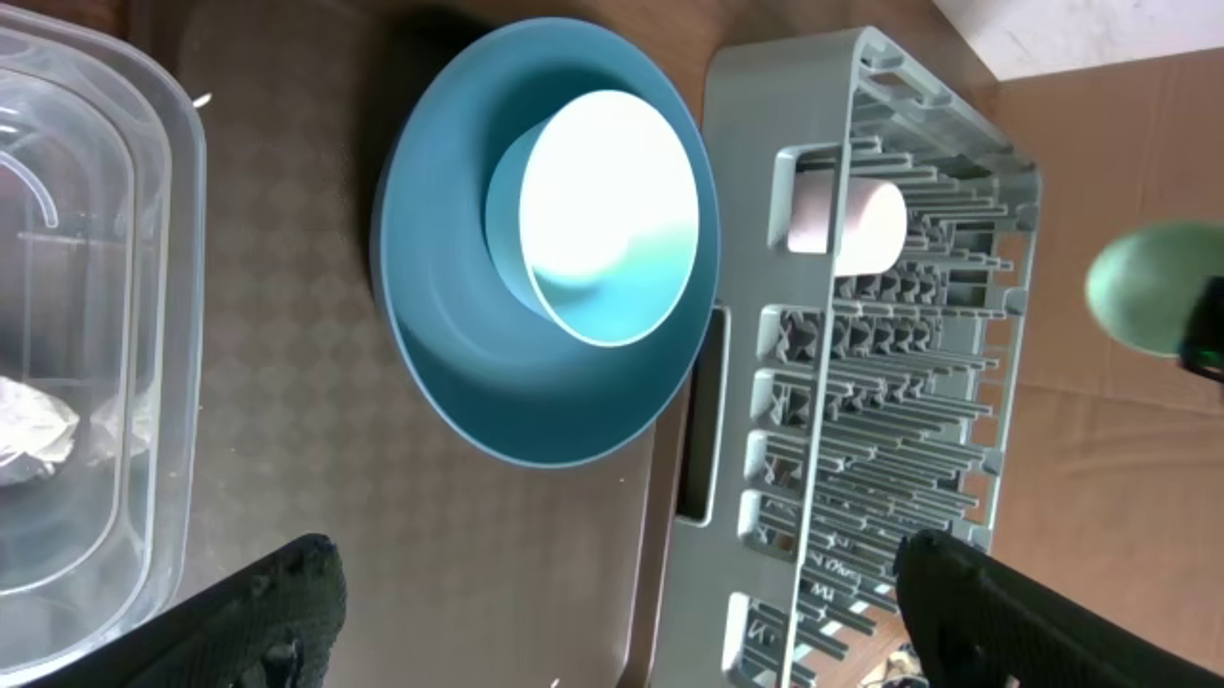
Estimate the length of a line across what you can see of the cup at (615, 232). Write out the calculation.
Actual size ≈ 11.6 cm
Endpoints: (520, 137), (679, 297)
Apparent size = √((679 − 520)² + (297 − 137)²) = 226 px
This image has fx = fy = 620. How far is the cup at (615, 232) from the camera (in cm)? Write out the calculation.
Depth = focal length × actual size ÷ apparent size = 620 × 11.6 ÷ 226 = 31.8 cm
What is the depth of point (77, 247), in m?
0.196
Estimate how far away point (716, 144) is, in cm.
40.6
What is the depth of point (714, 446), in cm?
41.2
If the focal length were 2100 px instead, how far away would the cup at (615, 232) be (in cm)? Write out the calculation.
Depth = focal length × actual size ÷ apparent size = 2100 × 11.6 ÷ 226 = 107.8 cm
